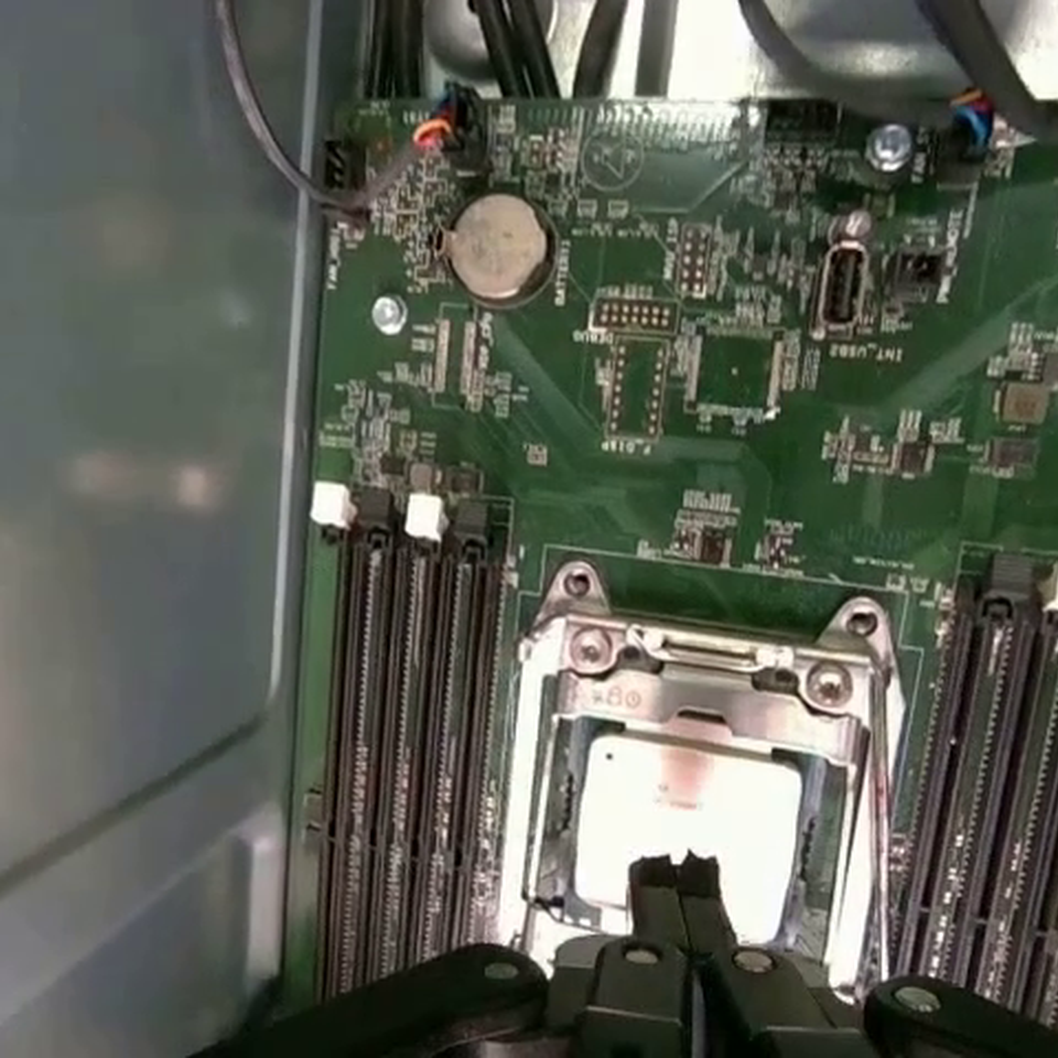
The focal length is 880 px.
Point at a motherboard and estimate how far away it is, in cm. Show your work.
Pixel: (752, 457)
Endpoints: (740, 930), (783, 102)
Size in pixels = √((783 − 740)² + (930 − 102)²) = 829 px
True size ≈ 16.1 cm
Depth = focal length × true size ÷ size in pixels = 880 × 16.1 ÷ 829 = 17.1 cm
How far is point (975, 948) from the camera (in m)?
0.169
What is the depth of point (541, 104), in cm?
17.3
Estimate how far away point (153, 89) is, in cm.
13.4
